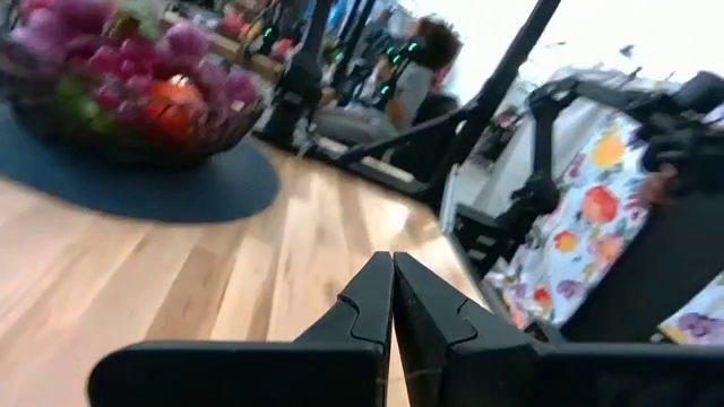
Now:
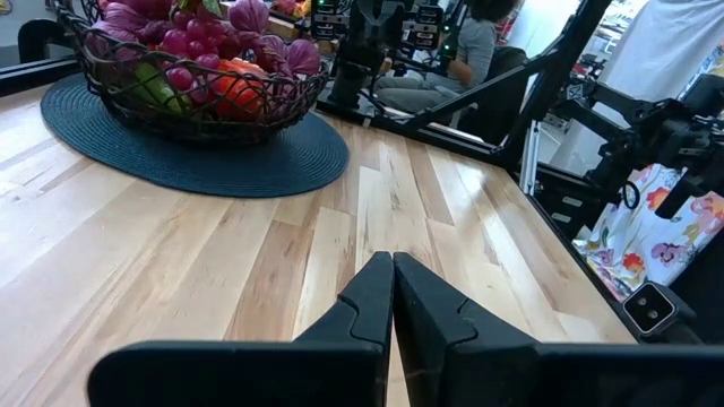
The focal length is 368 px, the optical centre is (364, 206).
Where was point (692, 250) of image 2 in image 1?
[588, 287]
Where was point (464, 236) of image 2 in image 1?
hidden
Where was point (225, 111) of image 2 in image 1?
[154, 134]
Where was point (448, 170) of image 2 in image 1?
[376, 205]
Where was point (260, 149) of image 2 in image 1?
[188, 173]
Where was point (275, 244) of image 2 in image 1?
[193, 272]
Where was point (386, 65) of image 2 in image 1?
[327, 96]
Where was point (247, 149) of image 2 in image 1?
[174, 172]
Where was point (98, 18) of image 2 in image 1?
[18, 24]
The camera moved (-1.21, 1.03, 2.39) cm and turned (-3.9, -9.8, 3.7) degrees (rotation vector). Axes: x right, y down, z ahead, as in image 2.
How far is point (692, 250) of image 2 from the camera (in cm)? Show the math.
Match in image 1: (588, 287)
Lens distortion: small
Corrected for the turn = (588, 287) rotated by (3.9, 9.8, -3.7) degrees = (687, 252)
Parallax in x = 687 − 692 = -5 px, too small to triangulate
Depth by eye ≈ 179.0 cm
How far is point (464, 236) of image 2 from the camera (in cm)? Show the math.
Match in image 1: hidden, so can't triangulate
Depth by eye ≈ 46.4 cm
